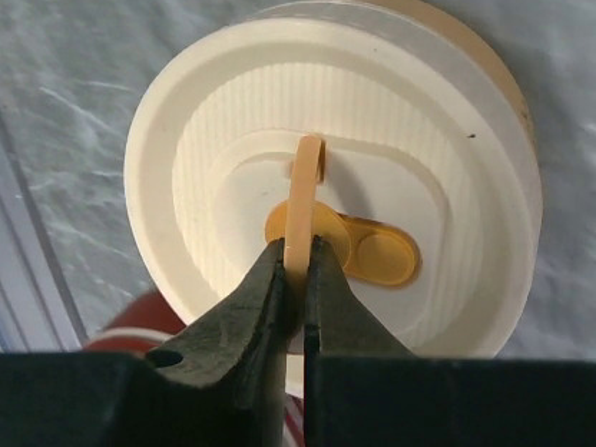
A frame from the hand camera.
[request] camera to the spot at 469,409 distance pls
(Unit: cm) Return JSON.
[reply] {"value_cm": 3.2}
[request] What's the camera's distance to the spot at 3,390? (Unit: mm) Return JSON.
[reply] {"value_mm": 34}
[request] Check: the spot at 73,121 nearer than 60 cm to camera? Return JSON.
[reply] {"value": true}
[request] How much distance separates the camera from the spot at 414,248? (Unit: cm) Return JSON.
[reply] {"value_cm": 14.2}
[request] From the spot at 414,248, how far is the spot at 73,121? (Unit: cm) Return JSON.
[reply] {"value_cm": 17.5}
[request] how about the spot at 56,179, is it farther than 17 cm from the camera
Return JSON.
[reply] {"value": true}
